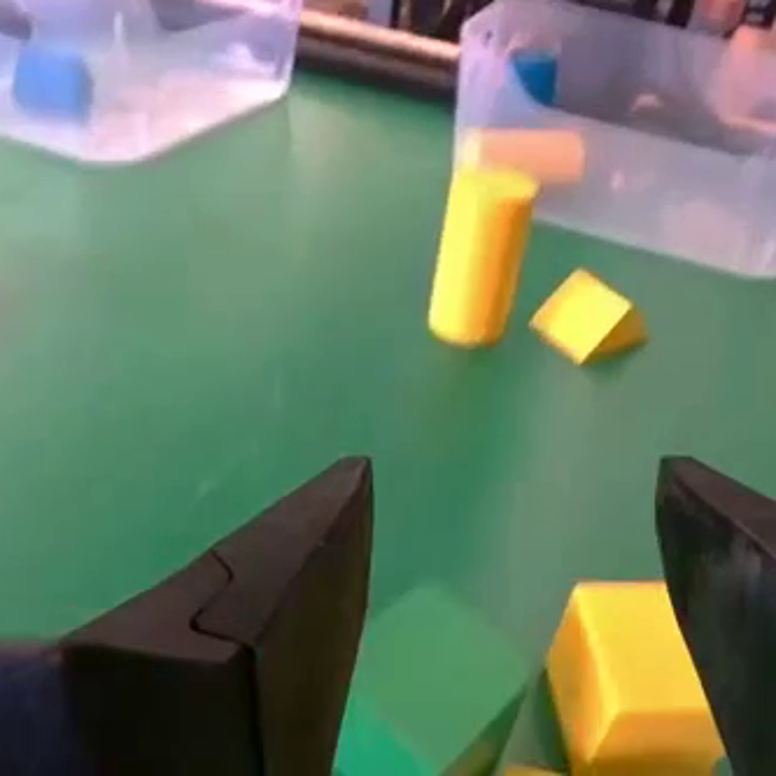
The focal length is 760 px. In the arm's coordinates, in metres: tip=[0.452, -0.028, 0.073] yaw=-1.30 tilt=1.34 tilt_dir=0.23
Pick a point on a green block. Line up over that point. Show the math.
Green block: at (441, 672)
Where the gripper would land: (465, 697)
Error right in the picture ~ -0.004 m
Error up in the picture ~ 0.005 m
Picture right, in the arm's axes = (cos(yaw), sin(yaw)) = (cos(-1.30), sin(-1.30)) = (0.267, -0.964)
Picture up, in the arm's axes = (-sin(yaw), cos(yaw)) = (0.964, 0.267)
Move = error right * picture right + error up * picture up = -0.004 * (0.267, -0.964) + 0.005 * (0.964, 0.267) = (0.004, 0.005) m
New position = tip + move = (0.452, -0.028) + (0.004, 0.005) = (0.456, -0.023) m
Distance to move = sqrt(0.004**2 + 0.005**2) = 0.006 m
Lined up before the move (within 0.02 m)? 0.006 < 0.02, so yes
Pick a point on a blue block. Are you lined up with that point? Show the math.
Blue block: at (54, 78)
Where the gripper would land: (465, 697)
Error right in the picture ~ -0.189 m
Error up in the picture ~ 0.276 m
Picture right, in the arm's axes = (cos(yaw), sin(yaw)) = (cos(-1.30), sin(-1.30)) = (0.267, -0.964)
Picture up, in the arm's axes = (-sin(yaw), cos(yaw)) = (0.964, 0.267)
Move = error right * picture right + error up * picture up = -0.189 * (0.267, -0.964) + 0.276 * (0.964, 0.267) = (0.216, 0.256) m
New position = tip + move = (0.452, -0.028) + (0.216, 0.256) = (0.668, 0.228) m
Distance to move = sqrt(0.216**2 + 0.256**2) = 0.335 m
Lined up (within 0.02 m)? 0.335 >= 0.02, so no
